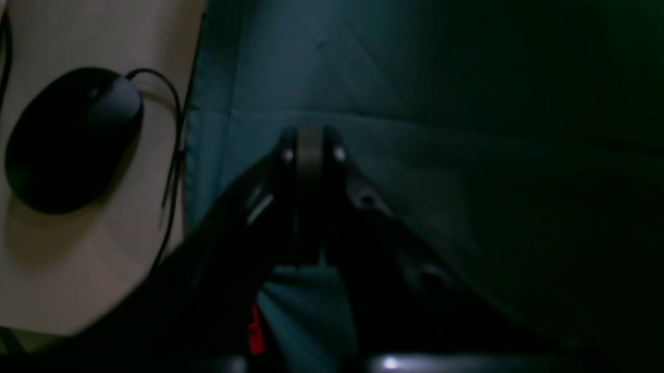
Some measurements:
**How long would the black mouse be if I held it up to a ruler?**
approx. 10.4 cm

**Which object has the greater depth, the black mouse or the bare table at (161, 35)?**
the bare table

